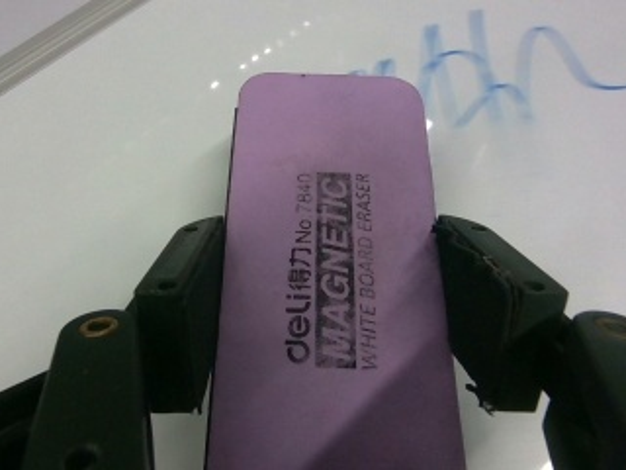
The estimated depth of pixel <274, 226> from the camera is 8.9 cm.
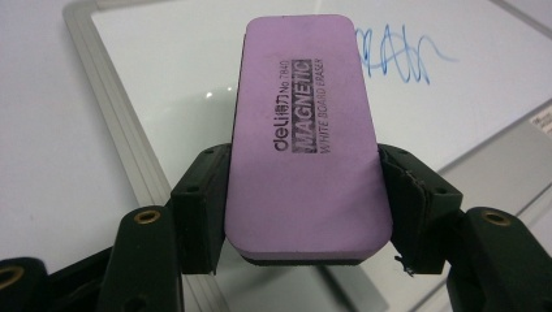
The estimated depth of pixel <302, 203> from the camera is 8.3 cm.
